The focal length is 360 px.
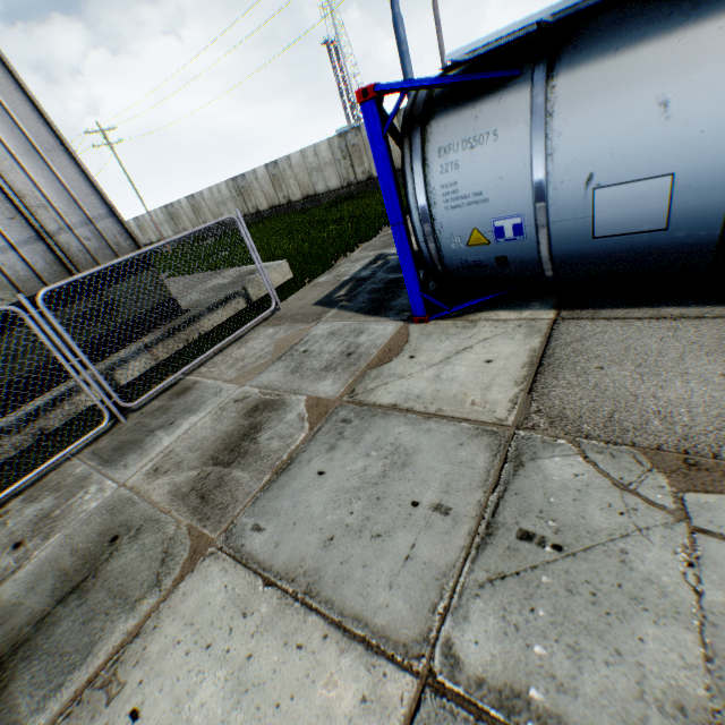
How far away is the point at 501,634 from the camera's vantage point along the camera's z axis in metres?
2.02

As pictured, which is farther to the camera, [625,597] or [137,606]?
[137,606]

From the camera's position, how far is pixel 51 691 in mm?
2518

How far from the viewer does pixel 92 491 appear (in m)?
4.43

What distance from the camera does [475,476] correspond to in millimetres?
2947

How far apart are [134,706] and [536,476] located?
310 cm

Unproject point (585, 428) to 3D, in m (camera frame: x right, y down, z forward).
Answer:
(1.85, 0.55, 3.01)

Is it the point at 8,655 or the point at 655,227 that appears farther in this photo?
the point at 655,227

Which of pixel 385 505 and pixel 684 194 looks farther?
pixel 684 194

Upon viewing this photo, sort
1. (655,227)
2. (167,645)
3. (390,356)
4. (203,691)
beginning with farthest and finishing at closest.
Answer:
(390,356) > (655,227) > (167,645) > (203,691)

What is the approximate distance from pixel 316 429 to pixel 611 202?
378 centimetres

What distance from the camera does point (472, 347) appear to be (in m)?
4.55

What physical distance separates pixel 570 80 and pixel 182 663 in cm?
561

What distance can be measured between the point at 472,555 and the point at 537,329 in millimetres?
3002

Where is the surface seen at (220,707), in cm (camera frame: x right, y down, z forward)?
(-84, 204, 214)

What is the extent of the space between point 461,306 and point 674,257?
2.32m

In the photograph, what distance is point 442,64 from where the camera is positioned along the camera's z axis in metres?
13.8

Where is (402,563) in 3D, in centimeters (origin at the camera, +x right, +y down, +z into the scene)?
(28, 140, 253)

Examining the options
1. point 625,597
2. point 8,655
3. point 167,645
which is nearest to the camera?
point 625,597

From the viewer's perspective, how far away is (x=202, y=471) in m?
4.09

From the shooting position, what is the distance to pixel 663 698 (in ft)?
5.41

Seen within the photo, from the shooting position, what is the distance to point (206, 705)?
2.17 meters

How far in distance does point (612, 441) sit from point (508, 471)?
836 mm
